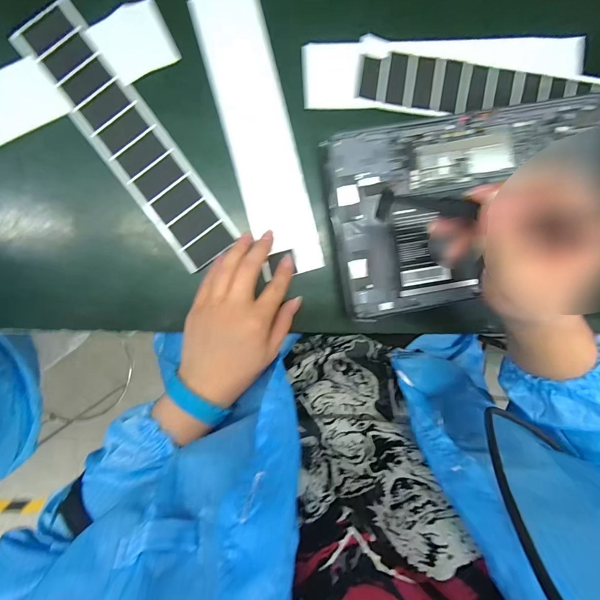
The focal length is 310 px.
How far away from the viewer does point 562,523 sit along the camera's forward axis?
6.69 inches

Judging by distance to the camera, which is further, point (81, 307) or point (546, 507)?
point (81, 307)

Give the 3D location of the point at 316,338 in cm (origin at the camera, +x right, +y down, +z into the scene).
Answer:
(2.2, 5.4, 44.7)

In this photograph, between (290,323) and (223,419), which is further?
(290,323)

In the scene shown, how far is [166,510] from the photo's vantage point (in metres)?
0.172

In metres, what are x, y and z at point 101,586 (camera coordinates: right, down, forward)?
(-0.097, 0.139, 0.145)

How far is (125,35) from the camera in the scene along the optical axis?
26.7cm

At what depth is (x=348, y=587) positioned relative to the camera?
143 mm

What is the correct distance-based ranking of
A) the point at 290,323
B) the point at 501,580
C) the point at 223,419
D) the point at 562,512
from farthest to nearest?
the point at 290,323
the point at 223,419
the point at 562,512
the point at 501,580

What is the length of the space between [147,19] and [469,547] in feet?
1.477

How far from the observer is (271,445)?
20.0 cm

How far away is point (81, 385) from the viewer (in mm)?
1070

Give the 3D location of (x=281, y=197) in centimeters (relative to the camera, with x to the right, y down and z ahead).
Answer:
(-1.9, -10.1, 30.3)

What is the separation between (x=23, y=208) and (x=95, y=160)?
84 mm

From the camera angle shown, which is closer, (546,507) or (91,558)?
(91,558)

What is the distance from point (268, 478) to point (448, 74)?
0.381 meters

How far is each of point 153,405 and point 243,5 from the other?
37.7 centimetres

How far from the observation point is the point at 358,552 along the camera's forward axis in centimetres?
15.5

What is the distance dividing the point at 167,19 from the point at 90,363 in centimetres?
115.0

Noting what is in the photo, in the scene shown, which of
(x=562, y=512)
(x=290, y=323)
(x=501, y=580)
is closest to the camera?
(x=501, y=580)

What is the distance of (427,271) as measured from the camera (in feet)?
0.984

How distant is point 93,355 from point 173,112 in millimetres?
1096

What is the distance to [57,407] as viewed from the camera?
1005 millimetres
